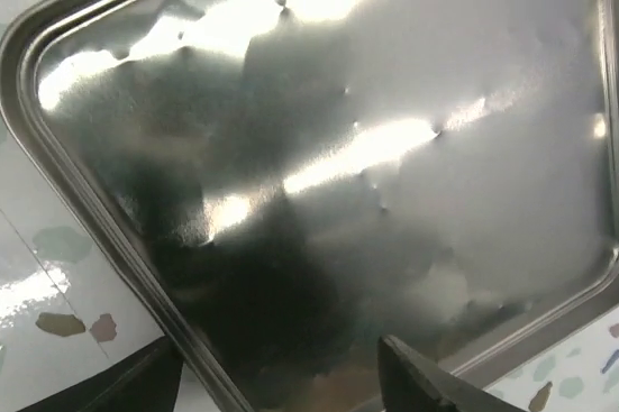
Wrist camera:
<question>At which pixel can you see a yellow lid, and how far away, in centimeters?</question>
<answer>No yellow lid in view, so I can't say.</answer>
